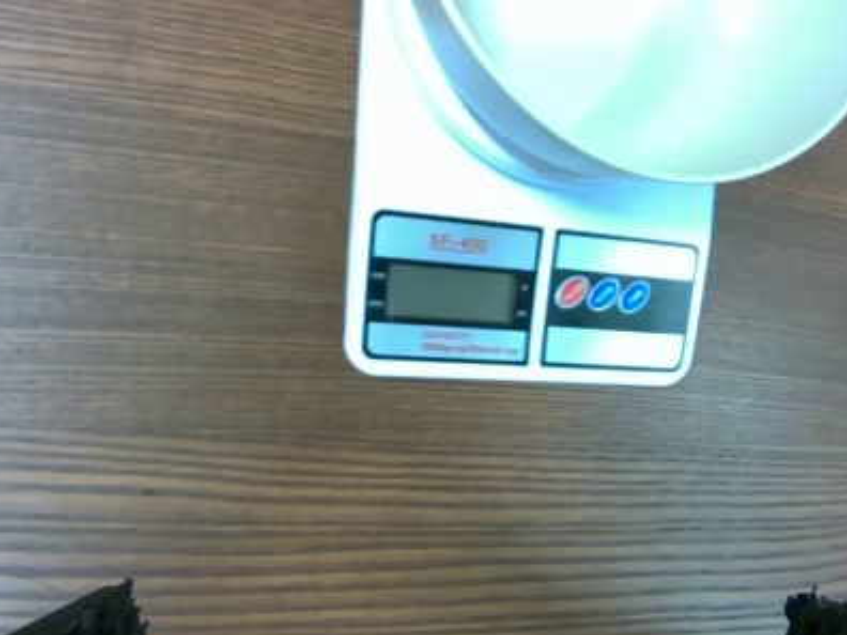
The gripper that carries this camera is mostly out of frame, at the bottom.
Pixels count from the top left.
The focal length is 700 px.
Along the gripper's pointing direction, the button located at x=604, y=291 lies ahead of the fingertips by 0.205 m.
The white scale located at x=529, y=274 appears at a camera distance of 0.276 m.
To reach the button located at x=604, y=291, the hand has to go right.
